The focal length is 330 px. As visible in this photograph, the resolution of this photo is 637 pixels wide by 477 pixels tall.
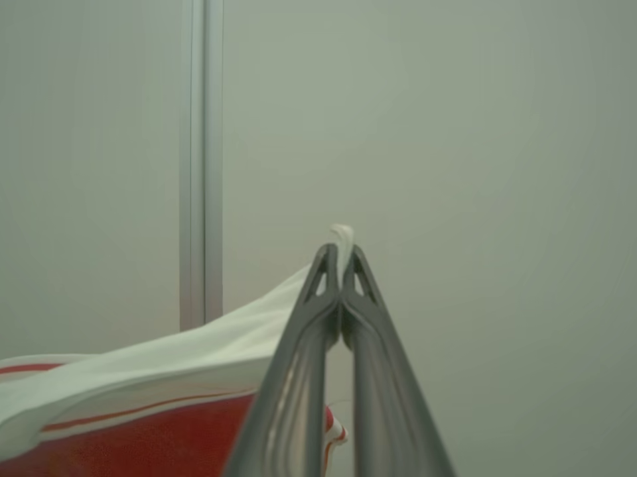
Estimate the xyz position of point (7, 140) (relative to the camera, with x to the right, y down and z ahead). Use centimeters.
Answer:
(-56.3, -17.9, 60.1)

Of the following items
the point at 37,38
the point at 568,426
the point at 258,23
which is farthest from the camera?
the point at 37,38

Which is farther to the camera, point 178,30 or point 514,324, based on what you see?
point 178,30

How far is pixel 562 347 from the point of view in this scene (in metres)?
0.44

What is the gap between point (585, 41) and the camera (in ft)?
1.48

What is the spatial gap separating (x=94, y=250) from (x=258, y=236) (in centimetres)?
28.4

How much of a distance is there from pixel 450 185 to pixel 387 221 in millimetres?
110

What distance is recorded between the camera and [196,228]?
548 millimetres

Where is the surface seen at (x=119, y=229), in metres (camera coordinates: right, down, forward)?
(-0.333, -0.015, 0.564)

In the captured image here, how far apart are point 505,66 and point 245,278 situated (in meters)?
0.53

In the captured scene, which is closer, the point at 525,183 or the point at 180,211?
the point at 525,183

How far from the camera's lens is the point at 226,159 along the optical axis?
54.5 cm

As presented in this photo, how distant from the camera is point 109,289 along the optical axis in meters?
0.56

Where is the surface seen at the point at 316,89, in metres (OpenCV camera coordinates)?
(-0.003, -0.244, 0.524)

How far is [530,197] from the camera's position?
0.46 m

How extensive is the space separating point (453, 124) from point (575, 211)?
0.22 metres

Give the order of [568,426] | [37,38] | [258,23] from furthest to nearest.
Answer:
[37,38]
[258,23]
[568,426]

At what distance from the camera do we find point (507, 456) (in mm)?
442

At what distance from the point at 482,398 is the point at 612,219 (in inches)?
12.92

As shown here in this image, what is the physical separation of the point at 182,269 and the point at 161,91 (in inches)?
12.15

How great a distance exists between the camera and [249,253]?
0.53m

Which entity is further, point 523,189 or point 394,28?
point 394,28

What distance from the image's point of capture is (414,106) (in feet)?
1.62
